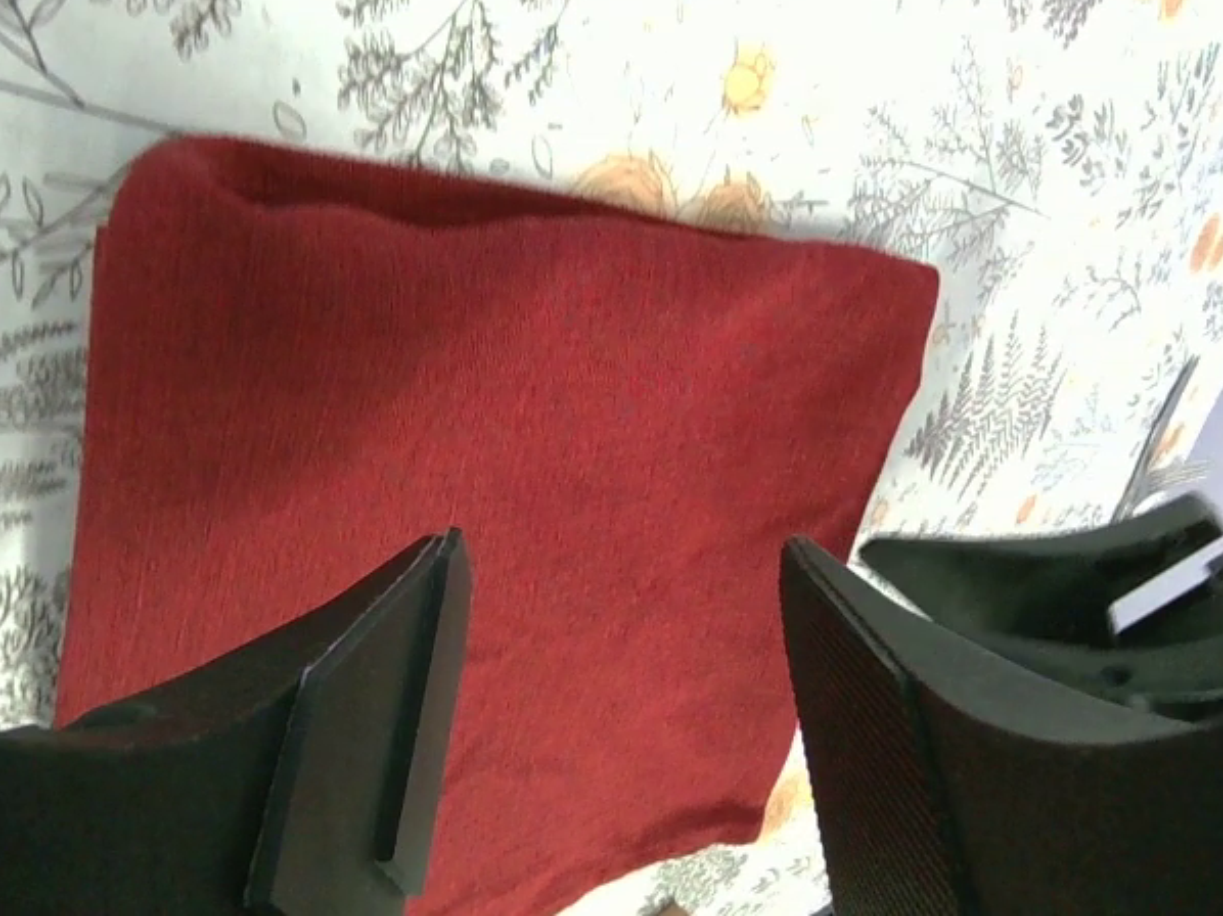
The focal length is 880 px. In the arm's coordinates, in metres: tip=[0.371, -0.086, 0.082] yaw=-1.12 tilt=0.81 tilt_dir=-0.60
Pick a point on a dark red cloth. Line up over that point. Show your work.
Dark red cloth: pixel (412, 352)
Where the gripper would land: (432, 424)
Gap right in the picture: about -0.003 m
Gap up in the picture: about 0.018 m
Picture right, in the arm's axes = (cos(yaw), sin(yaw)) = (cos(-1.12), sin(-1.12)) = (0.436, -0.900)
Picture up, in the arm's axes = (-sin(yaw), cos(yaw)) = (0.900, 0.436)
Move = gap right * picture right + gap up * picture up = -0.003 * (0.436, -0.900) + 0.018 * (0.900, 0.436) = (0.015, 0.011) m
New position = tip + move = (0.371, -0.086) + (0.015, 0.011) = (0.386, -0.075) m
Distance to move = sqrt(0.015^2 + 0.011^2) = 0.019 m
Already lined up (within 0.02 m)? 0.019 < 0.02, so yes
